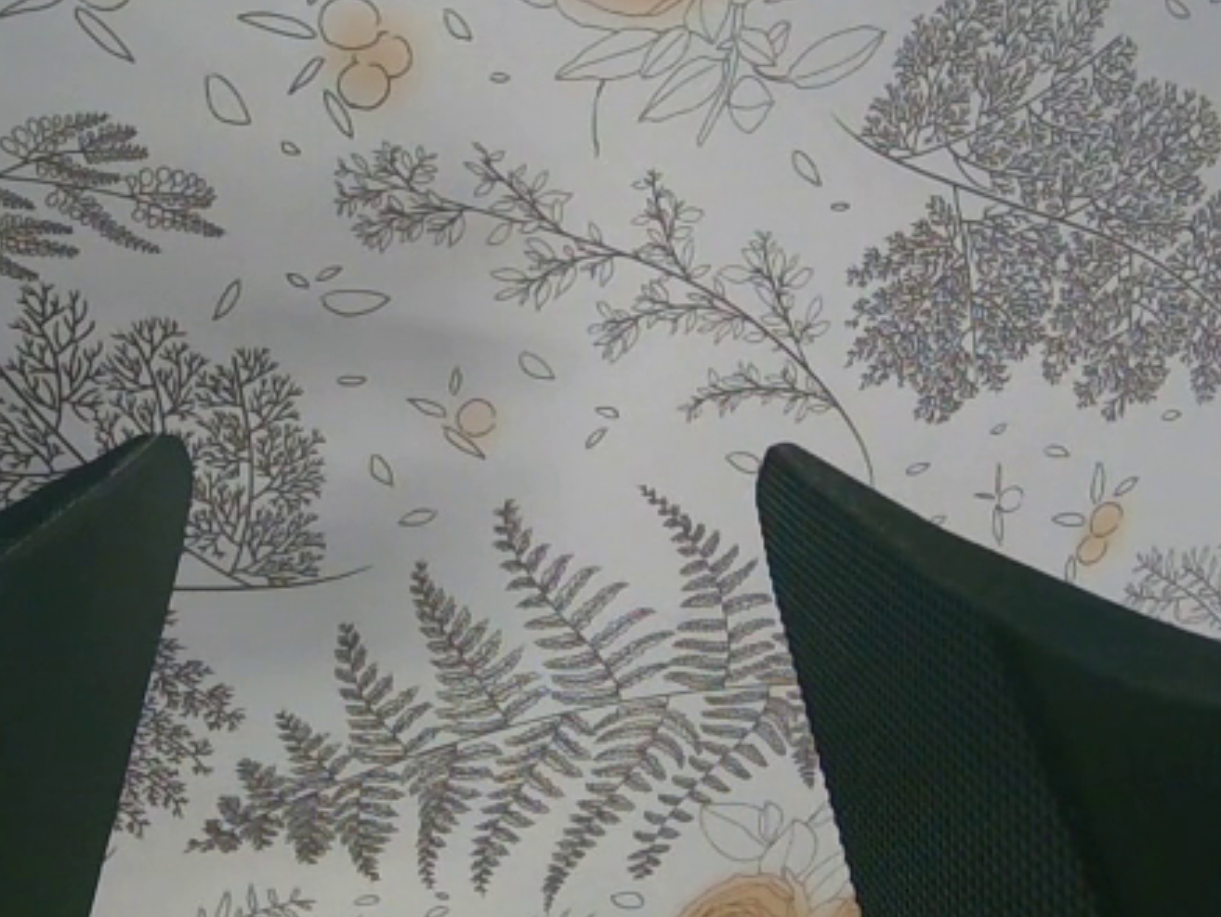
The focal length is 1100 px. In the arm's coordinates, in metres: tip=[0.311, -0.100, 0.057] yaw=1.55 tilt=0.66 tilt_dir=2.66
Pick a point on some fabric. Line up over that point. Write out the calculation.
Fabric: pixel (703, 57)
Going straight down, the gripper lands at: (384, 365)
Error right in the picture ≈ 0.057 m
Error up in the picture ≈ 0.051 m
Picture right, in the arm's axes = (cos(yaw), sin(yaw)) = (cos(1.55), sin(1.55)) = (0.021, 1.000)
Picture up, in the arm's axes = (-sin(yaw), cos(yaw)) = (-1.000, 0.021)
Move = error right * picture right + error up * picture up = 0.057 * (0.021, 1.000) + 0.051 * (-1.000, 0.021) = (-0.050, 0.058) m
Goal = tip + move = (0.311, -0.100) + (-0.050, 0.058) = (0.261, -0.042) m
Length of the move = sqrt((-0.050)^2 + 0.058^2) = 0.077 m
Lined up to begin with (within 0.02 m)? 0.077 >= 0.02, so no
